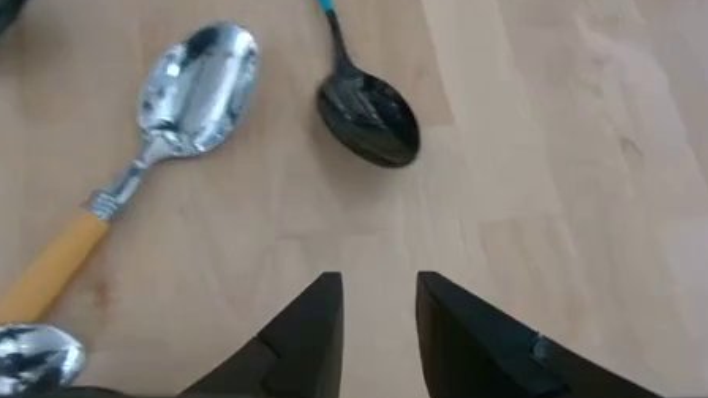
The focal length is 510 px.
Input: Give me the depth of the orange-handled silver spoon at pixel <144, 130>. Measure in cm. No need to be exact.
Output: 20 centimeters from the camera.
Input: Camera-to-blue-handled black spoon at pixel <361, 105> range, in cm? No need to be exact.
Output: Roughly 21 centimeters.
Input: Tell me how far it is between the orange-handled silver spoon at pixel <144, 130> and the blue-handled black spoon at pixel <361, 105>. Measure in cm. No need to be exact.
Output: roughly 9 centimeters
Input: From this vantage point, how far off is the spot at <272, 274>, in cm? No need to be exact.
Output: Its depth is about 20 centimeters.
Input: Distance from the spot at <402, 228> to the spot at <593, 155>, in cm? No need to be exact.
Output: ~11 centimeters
